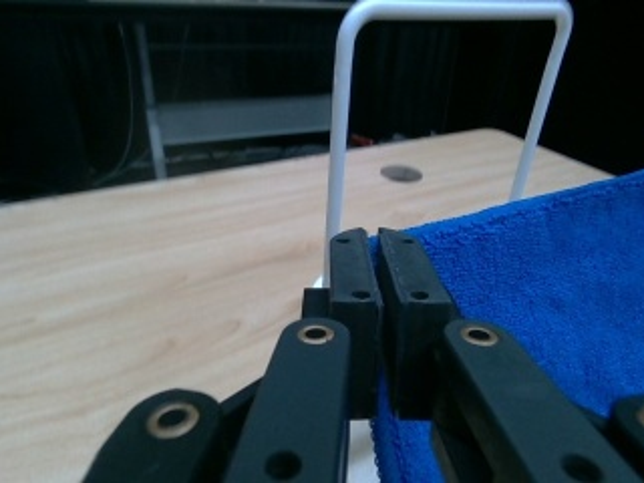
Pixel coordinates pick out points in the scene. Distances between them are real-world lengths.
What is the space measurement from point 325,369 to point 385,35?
2356 mm

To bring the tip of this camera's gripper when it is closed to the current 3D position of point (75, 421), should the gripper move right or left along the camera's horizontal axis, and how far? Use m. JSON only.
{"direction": "left", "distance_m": 0.138}

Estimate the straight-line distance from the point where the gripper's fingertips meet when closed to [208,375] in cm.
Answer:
17.5

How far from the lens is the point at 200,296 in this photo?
312 mm

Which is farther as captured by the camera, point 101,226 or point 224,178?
point 224,178

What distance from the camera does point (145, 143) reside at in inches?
74.59

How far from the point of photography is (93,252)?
0.35 metres

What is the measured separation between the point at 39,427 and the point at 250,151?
6.636ft

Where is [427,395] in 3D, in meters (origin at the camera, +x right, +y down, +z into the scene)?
(0.020, 0.029, 0.081)

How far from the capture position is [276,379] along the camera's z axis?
6.1cm

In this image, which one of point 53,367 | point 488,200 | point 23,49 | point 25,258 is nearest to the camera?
point 53,367

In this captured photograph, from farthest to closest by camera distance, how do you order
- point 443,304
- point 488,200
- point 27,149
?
point 27,149, point 488,200, point 443,304

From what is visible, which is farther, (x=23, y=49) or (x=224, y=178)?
(x=23, y=49)

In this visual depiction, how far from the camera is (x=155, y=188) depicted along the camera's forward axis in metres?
0.45

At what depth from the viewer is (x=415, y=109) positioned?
2508mm

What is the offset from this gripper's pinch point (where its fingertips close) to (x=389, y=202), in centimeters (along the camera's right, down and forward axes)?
(5.8, -4.8, 33.6)

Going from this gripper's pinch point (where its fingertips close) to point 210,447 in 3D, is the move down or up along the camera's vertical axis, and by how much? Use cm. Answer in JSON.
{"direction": "down", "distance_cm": 1.8}

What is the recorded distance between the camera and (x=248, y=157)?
2104 mm

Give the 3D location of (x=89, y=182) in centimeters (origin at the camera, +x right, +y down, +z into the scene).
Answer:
(-76.5, -19.6, 144.4)

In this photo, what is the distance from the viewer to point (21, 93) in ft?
4.43

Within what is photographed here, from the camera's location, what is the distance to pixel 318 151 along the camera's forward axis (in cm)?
223.7

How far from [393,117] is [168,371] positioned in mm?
2399

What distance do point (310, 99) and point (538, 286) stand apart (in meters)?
1.73

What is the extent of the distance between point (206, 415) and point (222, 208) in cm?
37.7

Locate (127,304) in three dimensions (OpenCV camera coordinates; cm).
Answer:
(-13.3, 4.3, 29.9)

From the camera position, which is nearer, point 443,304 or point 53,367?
point 443,304

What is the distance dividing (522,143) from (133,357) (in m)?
0.58
